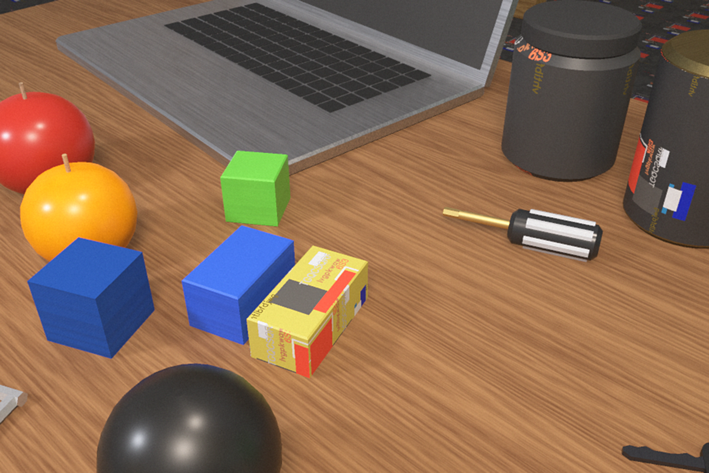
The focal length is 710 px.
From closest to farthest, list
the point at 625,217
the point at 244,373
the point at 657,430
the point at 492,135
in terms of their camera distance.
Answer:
the point at 657,430
the point at 244,373
the point at 625,217
the point at 492,135

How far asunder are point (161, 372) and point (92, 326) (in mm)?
100

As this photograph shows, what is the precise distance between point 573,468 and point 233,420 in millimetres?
148

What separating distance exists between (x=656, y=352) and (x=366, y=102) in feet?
0.991

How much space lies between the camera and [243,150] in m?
0.501

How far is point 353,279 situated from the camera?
0.361 m

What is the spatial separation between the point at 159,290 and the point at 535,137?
0.849 ft

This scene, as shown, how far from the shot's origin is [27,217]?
381mm

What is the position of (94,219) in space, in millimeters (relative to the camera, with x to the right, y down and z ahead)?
(-138, -9, 380)

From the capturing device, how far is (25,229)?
0.385 m

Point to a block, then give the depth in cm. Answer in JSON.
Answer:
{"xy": [255, 188], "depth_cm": 43.0}

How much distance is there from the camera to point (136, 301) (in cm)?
36.3

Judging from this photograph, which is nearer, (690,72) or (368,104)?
(690,72)

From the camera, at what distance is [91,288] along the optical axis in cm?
33.6

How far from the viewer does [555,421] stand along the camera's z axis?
319 mm

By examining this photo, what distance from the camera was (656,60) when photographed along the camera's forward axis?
231.7cm

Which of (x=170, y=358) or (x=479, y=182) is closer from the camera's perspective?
(x=170, y=358)

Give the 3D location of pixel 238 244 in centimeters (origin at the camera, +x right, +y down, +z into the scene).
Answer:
(-6.1, 0.4, 37.6)

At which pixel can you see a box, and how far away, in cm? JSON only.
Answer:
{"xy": [308, 310], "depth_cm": 34.1}
